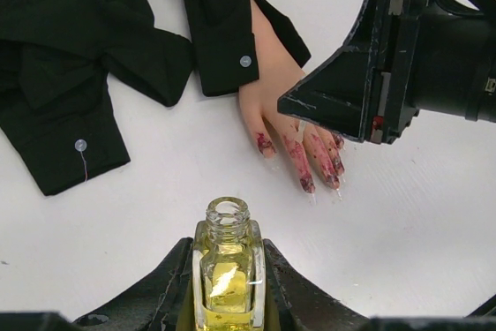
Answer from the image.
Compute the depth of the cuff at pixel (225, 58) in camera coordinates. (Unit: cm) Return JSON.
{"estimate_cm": 40.4}

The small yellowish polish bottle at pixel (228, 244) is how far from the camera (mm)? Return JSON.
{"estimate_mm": 117}

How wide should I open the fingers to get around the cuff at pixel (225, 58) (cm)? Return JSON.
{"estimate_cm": 6.2}

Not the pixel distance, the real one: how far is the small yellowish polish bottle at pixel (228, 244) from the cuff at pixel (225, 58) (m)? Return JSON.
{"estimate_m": 0.329}

